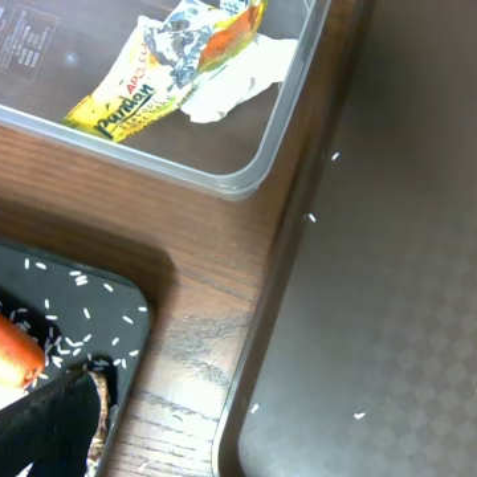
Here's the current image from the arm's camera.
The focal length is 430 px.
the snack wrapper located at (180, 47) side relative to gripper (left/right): left
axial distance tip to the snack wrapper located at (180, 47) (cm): 20.8
